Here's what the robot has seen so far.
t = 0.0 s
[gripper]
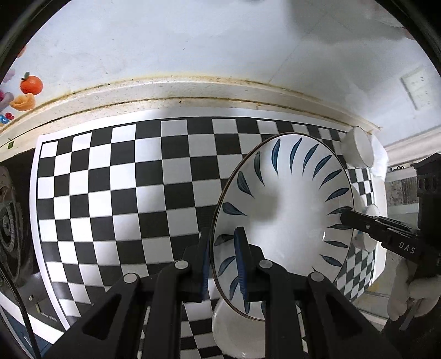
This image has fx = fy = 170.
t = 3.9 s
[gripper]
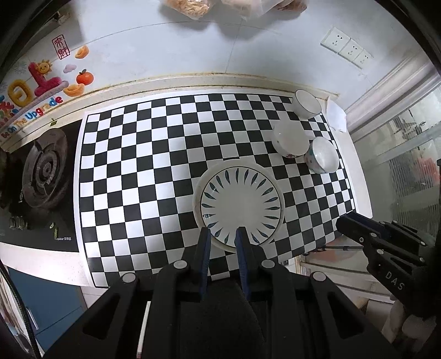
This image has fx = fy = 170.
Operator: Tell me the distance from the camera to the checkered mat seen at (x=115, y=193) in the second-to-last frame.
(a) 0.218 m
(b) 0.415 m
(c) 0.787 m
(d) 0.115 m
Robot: (a) 0.218 m
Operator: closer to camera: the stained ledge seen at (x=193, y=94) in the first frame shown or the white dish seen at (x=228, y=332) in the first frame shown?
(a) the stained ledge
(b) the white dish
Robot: (b) the white dish
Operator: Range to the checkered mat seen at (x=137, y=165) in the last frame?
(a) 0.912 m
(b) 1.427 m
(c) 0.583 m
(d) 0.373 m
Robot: (d) 0.373 m
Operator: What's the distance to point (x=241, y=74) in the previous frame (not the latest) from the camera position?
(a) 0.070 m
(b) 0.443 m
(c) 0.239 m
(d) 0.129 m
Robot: (c) 0.239 m
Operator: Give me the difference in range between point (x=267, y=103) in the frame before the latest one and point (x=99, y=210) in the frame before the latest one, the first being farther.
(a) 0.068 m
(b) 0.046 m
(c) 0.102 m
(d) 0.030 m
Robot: (c) 0.102 m
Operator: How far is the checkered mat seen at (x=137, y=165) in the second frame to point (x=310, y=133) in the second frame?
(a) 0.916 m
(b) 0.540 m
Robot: (b) 0.540 m
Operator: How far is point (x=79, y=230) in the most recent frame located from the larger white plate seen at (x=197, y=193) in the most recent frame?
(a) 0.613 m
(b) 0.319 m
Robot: (b) 0.319 m
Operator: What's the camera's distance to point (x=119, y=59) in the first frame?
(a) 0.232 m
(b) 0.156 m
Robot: (b) 0.156 m
